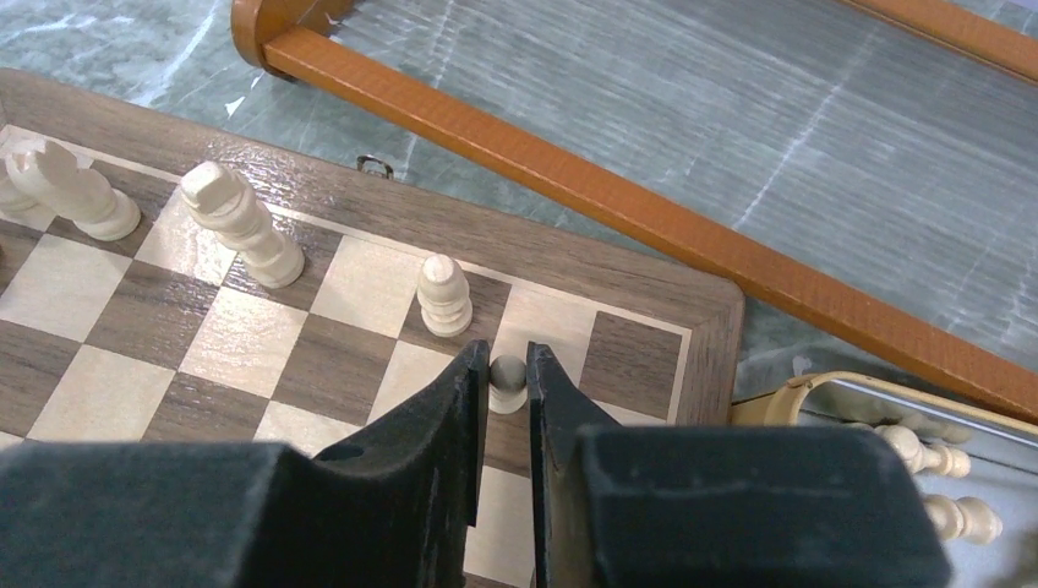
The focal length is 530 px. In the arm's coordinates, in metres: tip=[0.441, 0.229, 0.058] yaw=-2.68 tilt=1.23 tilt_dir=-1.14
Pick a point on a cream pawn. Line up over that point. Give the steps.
Cream pawn: pixel (508, 382)
Going straight down, the gripper lands at: (506, 366)
Offset right in the image: about 0.001 m
Offset up in the image: about -0.005 m
Image right, in the arm's axes = (cos(yaw), sin(yaw)) = (cos(-2.68), sin(-2.68)) = (-0.895, -0.445)
Image up, in the arm's axes = (-sin(yaw), cos(yaw)) = (0.445, -0.895)
Move = offset right * image right + offset up * image up = 0.001 * (-0.895, -0.445) + (-0.005) * (0.445, -0.895) = (-0.003, 0.004) m
Goal = tip + move = (0.441, 0.229) + (-0.003, 0.004) = (0.438, 0.233) m
Distance to move = sqrt((-0.003)^2 + 0.004^2) = 0.005 m
Lined up before the move (within 0.02 m)? 0.005 < 0.02, so yes
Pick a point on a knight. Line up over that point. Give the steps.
Knight: pixel (67, 190)
Going straight down, the gripper lands at: (506, 366)
Offset right in the image: about -0.128 m
Offset up in the image: about 0.045 m
Image right, in the arm's axes = (cos(yaw), sin(yaw)) = (cos(-2.68), sin(-2.68)) = (-0.895, -0.445)
Image up, in the arm's axes = (-sin(yaw), cos(yaw)) = (0.445, -0.895)
Move = offset right * image right + offset up * image up = -0.128 * (-0.895, -0.445) + 0.045 * (0.445, -0.895) = (0.135, 0.017) m
Goal = tip + move = (0.441, 0.229) + (0.135, 0.017) = (0.576, 0.246) m
Distance to move = sqrt(0.135^2 + 0.017^2) = 0.136 m
Lined up before the move (within 0.02 m)? 0.136 >= 0.02, so no
